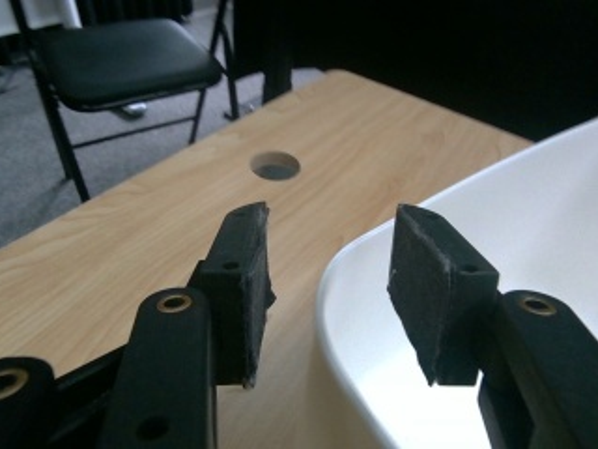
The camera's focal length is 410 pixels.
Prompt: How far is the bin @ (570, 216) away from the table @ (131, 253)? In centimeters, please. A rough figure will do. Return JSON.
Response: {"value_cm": 31}

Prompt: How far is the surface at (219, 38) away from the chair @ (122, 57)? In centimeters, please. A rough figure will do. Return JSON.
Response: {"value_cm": 25}

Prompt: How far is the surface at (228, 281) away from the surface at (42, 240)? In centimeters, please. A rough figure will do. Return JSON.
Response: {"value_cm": 30}

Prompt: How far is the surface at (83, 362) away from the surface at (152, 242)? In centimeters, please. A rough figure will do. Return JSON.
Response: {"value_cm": 10}

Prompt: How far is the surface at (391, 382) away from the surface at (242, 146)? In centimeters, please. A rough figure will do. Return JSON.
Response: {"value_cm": 28}

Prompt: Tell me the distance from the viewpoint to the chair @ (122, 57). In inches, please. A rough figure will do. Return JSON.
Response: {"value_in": 37}

